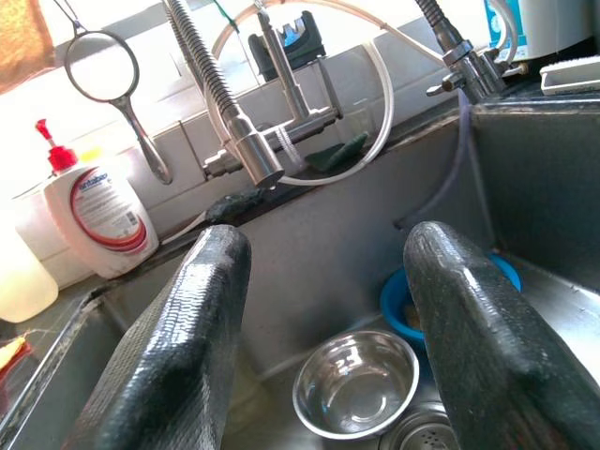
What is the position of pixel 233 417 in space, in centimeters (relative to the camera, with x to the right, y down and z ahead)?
(-8.2, 23.2, 44.7)

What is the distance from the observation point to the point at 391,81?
0.496m

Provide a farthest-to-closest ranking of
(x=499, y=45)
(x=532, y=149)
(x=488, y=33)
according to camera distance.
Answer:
(x=488, y=33), (x=532, y=149), (x=499, y=45)

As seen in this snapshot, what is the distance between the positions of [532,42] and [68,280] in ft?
2.050

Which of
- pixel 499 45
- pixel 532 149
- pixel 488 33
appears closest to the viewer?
pixel 499 45

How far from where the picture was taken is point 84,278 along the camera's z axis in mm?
486

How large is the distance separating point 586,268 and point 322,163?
1.029 feet

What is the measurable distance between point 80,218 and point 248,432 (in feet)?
1.024

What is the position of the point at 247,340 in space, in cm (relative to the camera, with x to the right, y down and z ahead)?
(-7.1, 15.2, 48.6)

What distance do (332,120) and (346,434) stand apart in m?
0.353

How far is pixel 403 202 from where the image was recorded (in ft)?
1.603

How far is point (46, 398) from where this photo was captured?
286 millimetres

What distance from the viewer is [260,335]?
1.604 feet

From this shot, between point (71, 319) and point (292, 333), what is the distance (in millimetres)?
258

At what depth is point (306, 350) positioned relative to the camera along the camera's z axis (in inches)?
20.12

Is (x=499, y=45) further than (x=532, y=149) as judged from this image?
No

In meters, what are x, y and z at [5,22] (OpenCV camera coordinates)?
(-0.317, -0.215, 0.399)

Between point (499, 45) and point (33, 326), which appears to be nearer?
point (499, 45)

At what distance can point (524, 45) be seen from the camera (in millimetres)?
418

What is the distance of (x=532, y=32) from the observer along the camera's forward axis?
404mm

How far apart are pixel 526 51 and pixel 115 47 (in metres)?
0.470

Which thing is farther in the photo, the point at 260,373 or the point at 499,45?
the point at 260,373

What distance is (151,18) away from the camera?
423 millimetres
